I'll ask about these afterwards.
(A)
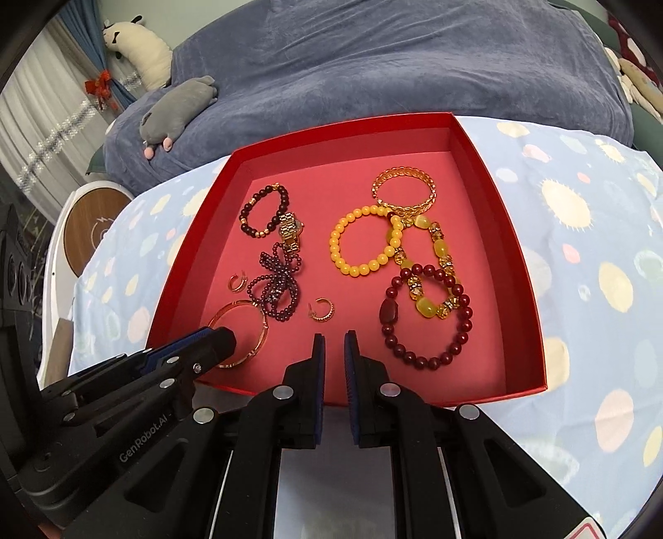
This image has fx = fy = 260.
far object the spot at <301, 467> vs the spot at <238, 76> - The spot at <238, 76>
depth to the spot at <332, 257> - 19.3 cm
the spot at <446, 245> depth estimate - 17.1 cm
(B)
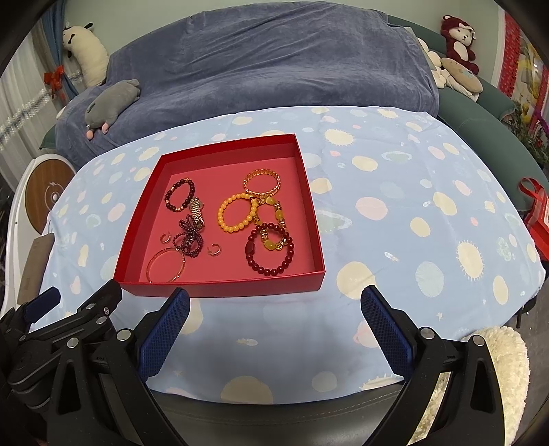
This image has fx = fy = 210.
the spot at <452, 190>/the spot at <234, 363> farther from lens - The spot at <452, 190>
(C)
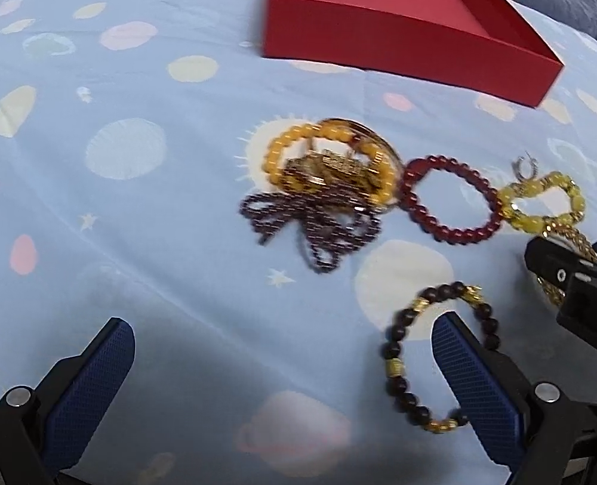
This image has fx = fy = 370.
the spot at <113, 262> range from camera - 13.9 cm
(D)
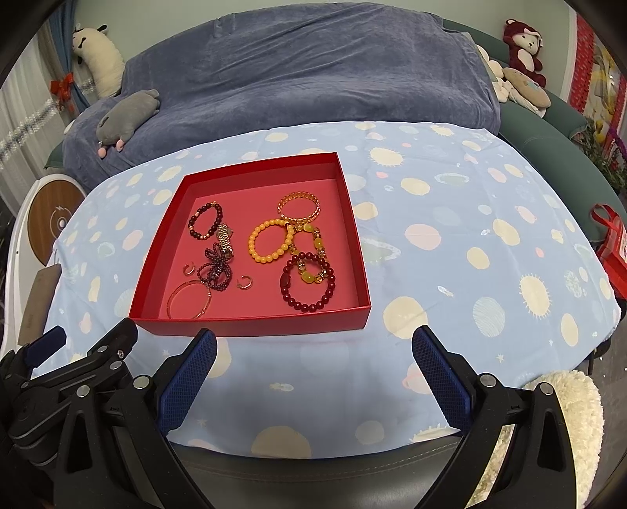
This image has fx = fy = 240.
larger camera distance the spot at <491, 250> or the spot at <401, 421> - The spot at <491, 250>
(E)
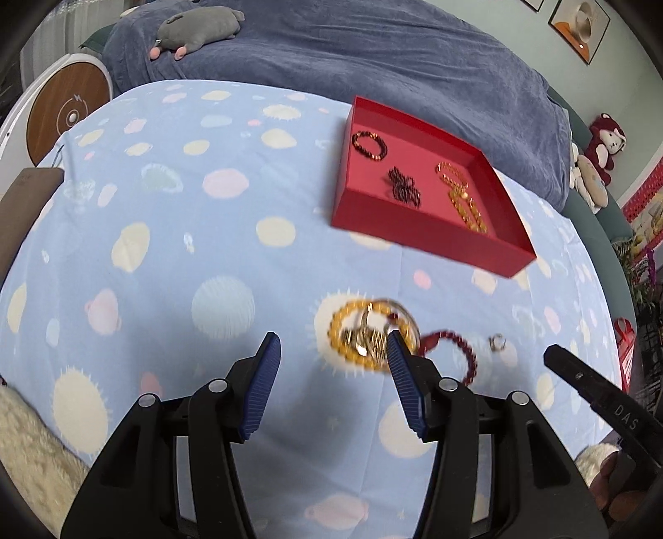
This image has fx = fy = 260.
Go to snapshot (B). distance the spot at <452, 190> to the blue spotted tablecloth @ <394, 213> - 16.7 cm
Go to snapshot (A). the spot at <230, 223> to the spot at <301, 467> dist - 23.0 cm
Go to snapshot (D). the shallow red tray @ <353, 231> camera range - 25.1 cm
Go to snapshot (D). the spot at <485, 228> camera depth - 28.2 cm
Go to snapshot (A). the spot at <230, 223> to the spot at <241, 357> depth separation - 7.7 cm
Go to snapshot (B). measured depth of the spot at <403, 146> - 36.6 cm
